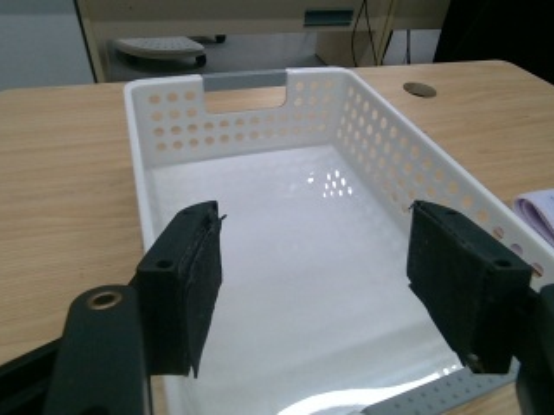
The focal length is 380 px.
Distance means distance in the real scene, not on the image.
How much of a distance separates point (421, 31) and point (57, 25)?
1494 millimetres

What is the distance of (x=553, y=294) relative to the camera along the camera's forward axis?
64mm

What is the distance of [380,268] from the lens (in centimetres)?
28.7

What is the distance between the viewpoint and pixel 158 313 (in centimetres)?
7.0

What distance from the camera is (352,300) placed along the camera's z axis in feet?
0.87

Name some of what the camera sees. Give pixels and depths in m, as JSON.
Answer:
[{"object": "basket", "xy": [360, 121], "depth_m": 0.351}]

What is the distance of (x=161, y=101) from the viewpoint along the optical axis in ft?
1.05

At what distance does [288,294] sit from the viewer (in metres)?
0.26

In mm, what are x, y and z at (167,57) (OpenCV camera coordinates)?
(-518, -705, 1765)

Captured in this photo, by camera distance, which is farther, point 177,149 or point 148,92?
point 177,149

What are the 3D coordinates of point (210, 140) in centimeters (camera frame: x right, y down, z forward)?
(-6.3, -6.3, 35.8)

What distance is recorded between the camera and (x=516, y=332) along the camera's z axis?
0.231ft

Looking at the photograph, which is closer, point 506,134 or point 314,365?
point 314,365

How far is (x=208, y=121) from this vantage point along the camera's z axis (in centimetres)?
34.6

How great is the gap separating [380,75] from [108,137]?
400mm

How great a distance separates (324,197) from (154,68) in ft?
5.60

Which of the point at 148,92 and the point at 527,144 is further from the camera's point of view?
the point at 527,144

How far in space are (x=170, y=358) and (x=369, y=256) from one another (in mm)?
242
